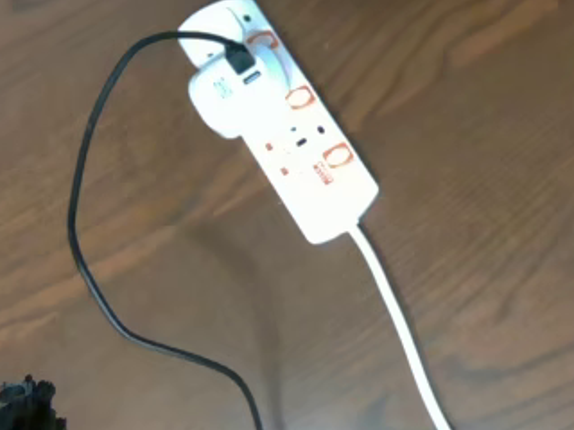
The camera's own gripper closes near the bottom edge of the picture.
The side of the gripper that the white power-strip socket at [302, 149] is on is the left.
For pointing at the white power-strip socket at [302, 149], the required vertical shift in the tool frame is down.
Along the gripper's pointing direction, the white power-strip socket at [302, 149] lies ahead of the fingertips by 33.7 centimeters.
